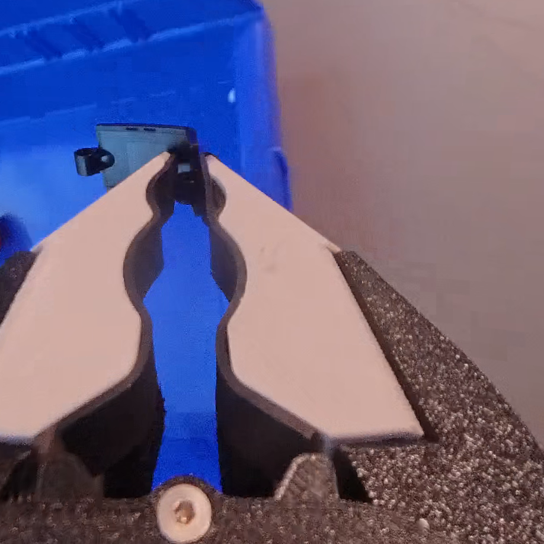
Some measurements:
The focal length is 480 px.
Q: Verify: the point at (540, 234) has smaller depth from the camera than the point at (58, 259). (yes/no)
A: No.
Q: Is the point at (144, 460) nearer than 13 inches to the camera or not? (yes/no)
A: Yes.
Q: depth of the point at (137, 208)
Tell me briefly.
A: About 4.1 inches from the camera.
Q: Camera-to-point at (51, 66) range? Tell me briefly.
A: The point at (51, 66) sits about 8.4 inches away.
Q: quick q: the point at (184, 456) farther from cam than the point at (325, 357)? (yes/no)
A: Yes.
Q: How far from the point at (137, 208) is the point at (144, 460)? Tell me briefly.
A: 6.7 inches
